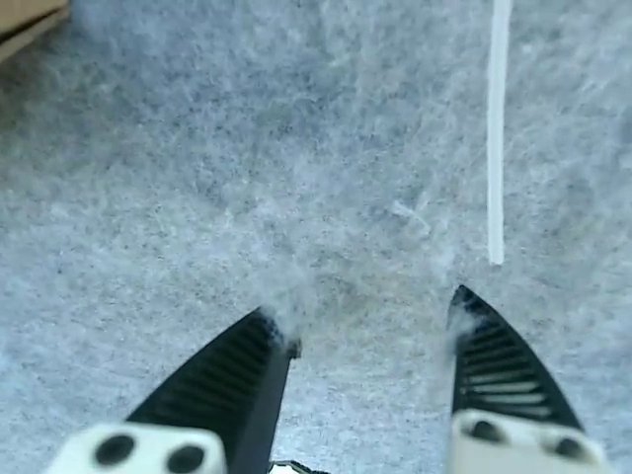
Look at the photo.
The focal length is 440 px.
Is the separation between point column 21, row 357 and the camera under 10 cm? (Y/N)
N.
Which one is farther, camera-wise: the thin white strip at column 496, row 129 or the box at column 30, row 20?
The thin white strip.
What's the spatial distance between the thin white strip at column 496, row 129 and the box at column 30, row 20? [centimeters]
10.7 cm.
Camera distance of point column 321, row 361? [centimeters]
18.7 cm.
